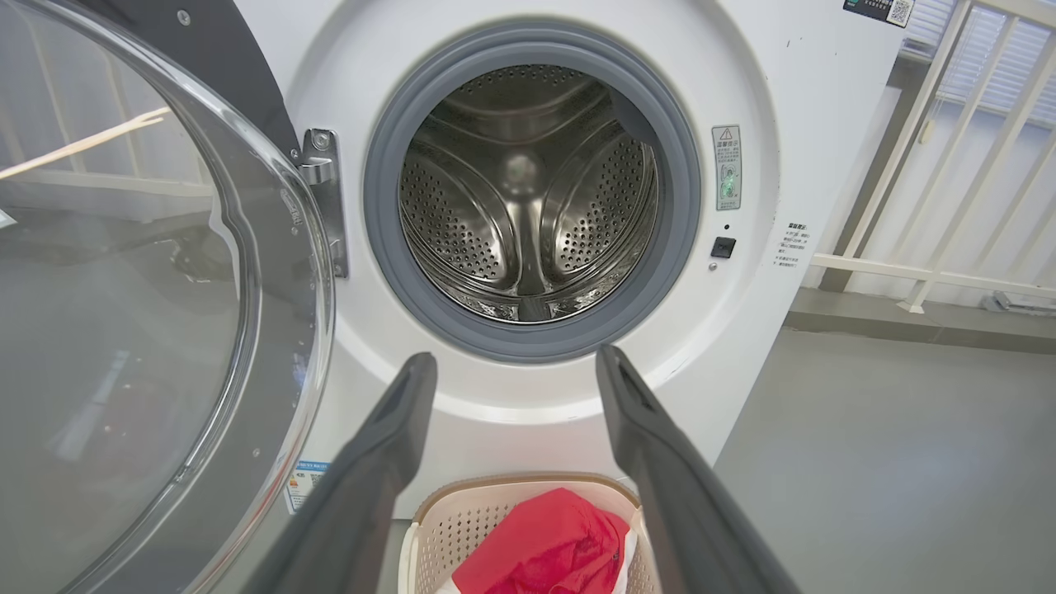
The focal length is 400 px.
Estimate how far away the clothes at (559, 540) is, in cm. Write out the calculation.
Physical size ≈ 15.2 cm
Edges: (483, 540), (625, 540)
Apparent size = 625 − 483 = 142 px
Distance from the camera = focal length × physical size ÷ apparent size = 400 × 15.2 ÷ 142 = 42.8 cm
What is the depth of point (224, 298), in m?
0.247
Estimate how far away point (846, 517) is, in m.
0.644
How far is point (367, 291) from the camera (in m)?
0.404
